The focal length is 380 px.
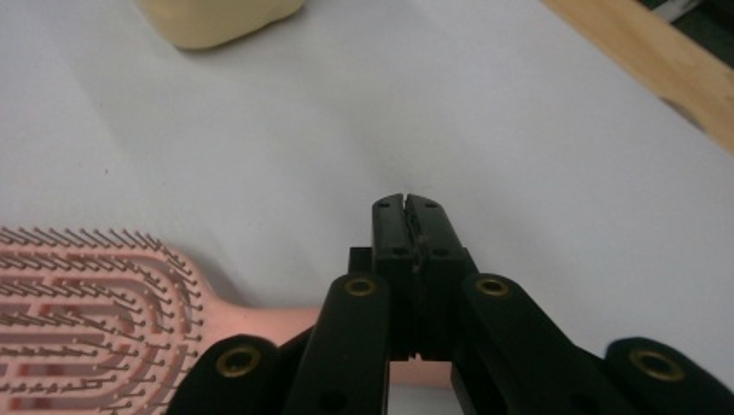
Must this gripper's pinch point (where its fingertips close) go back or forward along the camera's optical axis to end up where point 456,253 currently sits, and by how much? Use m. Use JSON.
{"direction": "back", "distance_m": 0.033}

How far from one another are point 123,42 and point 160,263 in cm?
12.5

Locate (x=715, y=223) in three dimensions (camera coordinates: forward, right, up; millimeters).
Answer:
(183, 171, -8)

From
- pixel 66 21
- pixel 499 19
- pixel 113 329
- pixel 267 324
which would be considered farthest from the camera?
pixel 499 19

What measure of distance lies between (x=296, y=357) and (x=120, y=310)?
0.10 m

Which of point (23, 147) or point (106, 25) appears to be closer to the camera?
point (23, 147)

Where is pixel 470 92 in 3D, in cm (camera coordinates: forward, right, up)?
(20.0, 5.5, 6.1)

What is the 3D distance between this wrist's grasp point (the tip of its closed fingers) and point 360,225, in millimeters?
52

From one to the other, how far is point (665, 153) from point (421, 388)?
17.8 cm

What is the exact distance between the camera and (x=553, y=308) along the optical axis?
0.515ft

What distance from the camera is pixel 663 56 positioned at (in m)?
0.26

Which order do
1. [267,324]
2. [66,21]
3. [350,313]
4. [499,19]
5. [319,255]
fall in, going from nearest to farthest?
[350,313] < [267,324] < [319,255] < [66,21] < [499,19]

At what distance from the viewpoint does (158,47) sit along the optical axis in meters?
0.19

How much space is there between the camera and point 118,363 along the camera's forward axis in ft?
0.40

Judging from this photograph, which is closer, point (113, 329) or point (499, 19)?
point (113, 329)

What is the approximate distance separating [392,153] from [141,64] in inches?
5.16

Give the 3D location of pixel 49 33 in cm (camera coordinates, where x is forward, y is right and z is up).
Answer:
(18.5, -15.7, 8.6)

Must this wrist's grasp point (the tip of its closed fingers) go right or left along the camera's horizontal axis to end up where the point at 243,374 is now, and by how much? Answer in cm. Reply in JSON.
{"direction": "left", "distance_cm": 2.7}

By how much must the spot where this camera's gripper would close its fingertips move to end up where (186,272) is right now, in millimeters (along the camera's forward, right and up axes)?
(23, -74, -17)

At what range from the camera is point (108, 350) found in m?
0.12

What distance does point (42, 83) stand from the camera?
0.17 meters

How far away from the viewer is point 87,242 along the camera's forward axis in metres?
0.15

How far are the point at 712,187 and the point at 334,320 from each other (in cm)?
22.4

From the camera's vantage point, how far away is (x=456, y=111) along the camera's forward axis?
0.19m

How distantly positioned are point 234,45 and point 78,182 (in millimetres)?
98

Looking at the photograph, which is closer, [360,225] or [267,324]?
[267,324]

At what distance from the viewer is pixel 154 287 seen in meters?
0.13
